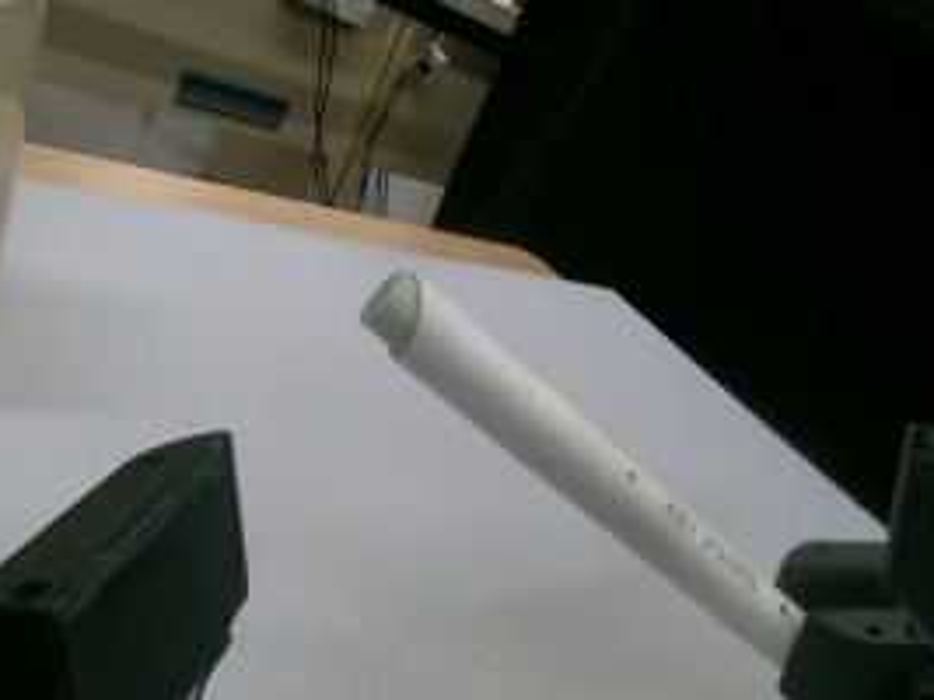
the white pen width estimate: 1.2 centimetres.
